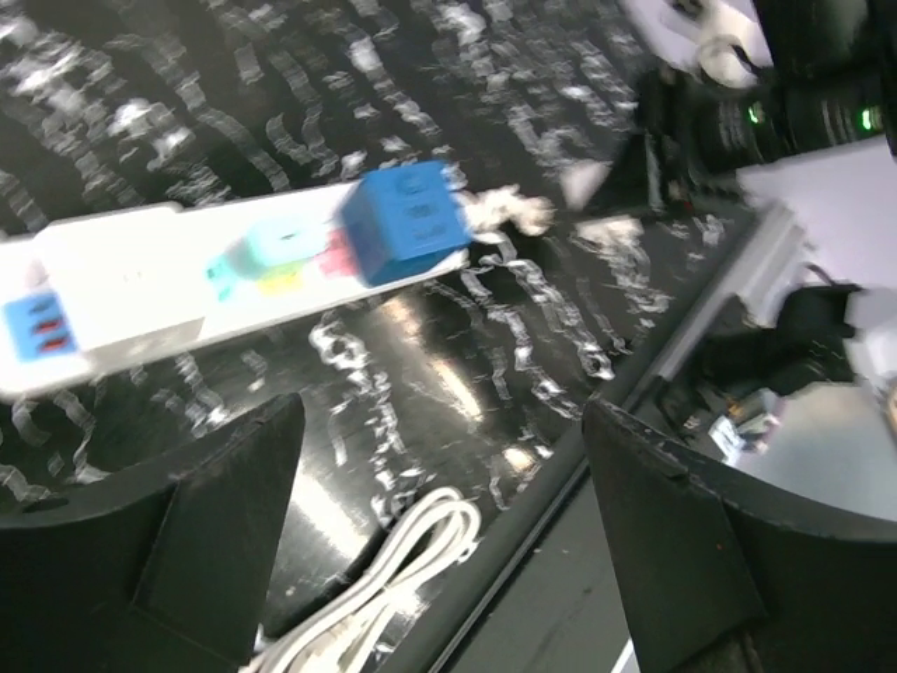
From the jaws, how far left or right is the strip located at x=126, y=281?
Left 15.1 centimetres.
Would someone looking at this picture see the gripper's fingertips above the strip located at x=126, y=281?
No.
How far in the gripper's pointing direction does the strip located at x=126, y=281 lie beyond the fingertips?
10.4 centimetres.
